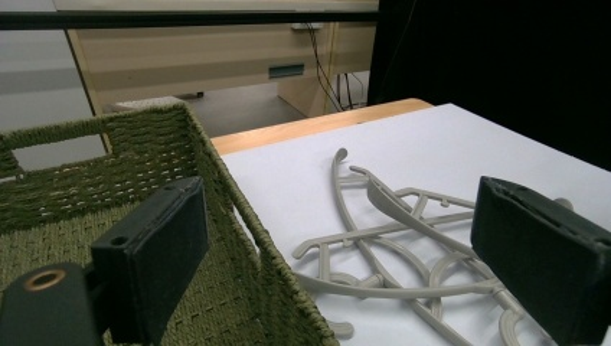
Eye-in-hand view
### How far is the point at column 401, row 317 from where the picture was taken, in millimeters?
284 mm

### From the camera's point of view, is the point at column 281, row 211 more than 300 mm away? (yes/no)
Yes

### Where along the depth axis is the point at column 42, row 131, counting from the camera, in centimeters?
29.7 cm

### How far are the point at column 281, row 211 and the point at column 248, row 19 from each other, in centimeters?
95.8 cm

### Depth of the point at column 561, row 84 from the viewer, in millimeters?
950 mm

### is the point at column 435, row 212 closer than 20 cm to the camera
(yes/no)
No

